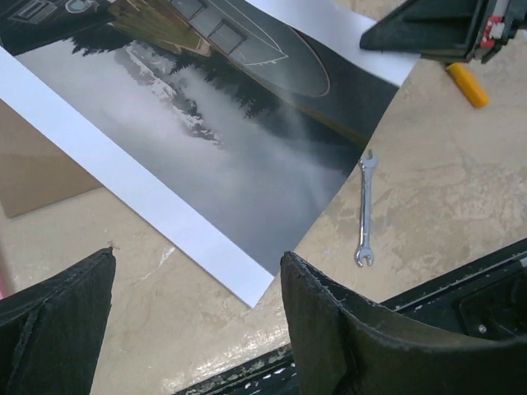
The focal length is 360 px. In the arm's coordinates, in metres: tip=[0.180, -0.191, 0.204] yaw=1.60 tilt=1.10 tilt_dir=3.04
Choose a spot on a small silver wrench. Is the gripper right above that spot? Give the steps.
Small silver wrench: pixel (367, 162)
Going straight down, the gripper lands at: (154, 275)
Gap right in the image: about 0.238 m
Gap up in the image: about 0.129 m
Image right, in the arm's axes = (cos(yaw), sin(yaw)) = (cos(1.60), sin(1.60)) = (-0.029, 1.000)
Image up, in the arm's axes = (-sin(yaw), cos(yaw)) = (-1.000, -0.029)
Move = gap right * image right + gap up * image up = 0.238 * (-0.029, 1.000) + 0.129 * (-1.000, -0.029) = (-0.136, 0.234) m
Goal = tip + move = (0.180, -0.191) + (-0.136, 0.234) = (0.044, 0.043) m
Length of the move = sqrt((-0.136)^2 + 0.234^2) = 0.271 m
Lined up (within 0.02 m)? 0.271 >= 0.02, so no
